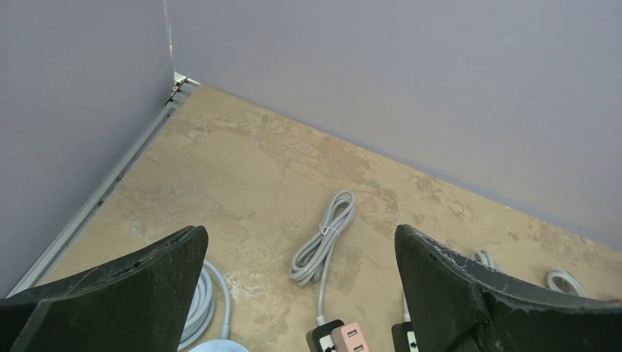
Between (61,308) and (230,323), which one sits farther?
(230,323)

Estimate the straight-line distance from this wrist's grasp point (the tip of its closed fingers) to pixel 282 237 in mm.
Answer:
361

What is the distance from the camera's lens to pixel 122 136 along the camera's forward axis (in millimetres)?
518

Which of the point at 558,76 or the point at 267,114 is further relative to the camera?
the point at 267,114

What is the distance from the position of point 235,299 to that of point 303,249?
0.116m

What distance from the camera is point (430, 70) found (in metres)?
0.485

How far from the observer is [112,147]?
1.639 ft

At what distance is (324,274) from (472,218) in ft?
1.163

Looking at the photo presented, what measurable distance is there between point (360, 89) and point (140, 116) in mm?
389

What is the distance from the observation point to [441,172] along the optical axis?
65.6 cm

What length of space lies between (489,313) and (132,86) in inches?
22.70

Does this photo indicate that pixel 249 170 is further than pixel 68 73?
Yes

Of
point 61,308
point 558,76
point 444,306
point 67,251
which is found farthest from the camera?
point 558,76

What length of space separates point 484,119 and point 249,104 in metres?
0.433

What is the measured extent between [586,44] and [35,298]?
0.565 m

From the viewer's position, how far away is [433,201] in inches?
24.59

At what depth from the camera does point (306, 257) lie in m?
0.468

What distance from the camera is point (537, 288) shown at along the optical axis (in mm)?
77

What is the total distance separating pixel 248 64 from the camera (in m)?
0.567

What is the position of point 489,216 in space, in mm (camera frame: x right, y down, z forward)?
(357, 77, 643)

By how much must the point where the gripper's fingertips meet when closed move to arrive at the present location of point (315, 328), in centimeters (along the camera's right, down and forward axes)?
(0.8, 17.2, 26.7)

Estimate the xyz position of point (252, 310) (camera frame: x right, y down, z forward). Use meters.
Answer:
(-0.087, 0.181, 0.432)

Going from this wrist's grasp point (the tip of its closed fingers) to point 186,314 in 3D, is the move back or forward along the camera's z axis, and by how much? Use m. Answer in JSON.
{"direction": "back", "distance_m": 0.021}

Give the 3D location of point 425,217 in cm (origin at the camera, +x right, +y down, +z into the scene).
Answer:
(20.9, 7.3, 59.8)

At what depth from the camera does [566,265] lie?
63.0 cm

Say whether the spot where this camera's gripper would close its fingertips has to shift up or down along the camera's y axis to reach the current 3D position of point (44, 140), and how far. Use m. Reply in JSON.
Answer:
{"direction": "up", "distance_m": 0.071}

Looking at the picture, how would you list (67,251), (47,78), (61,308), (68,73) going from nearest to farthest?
(61,308)
(47,78)
(68,73)
(67,251)
